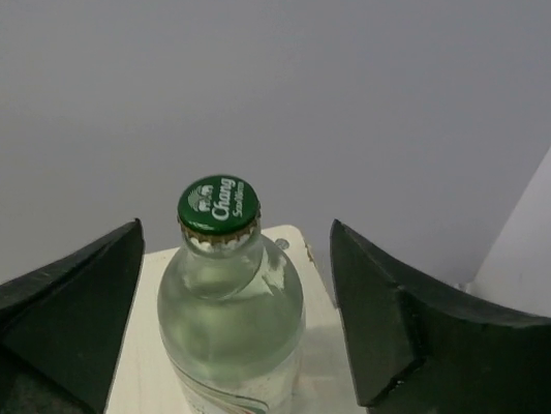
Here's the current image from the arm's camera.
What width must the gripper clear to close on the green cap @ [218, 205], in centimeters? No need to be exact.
About 3cm.
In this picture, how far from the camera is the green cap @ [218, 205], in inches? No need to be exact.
About 5in.
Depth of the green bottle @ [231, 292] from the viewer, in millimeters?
About 146mm.
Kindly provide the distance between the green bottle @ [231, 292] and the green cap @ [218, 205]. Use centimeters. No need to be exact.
About 4cm.
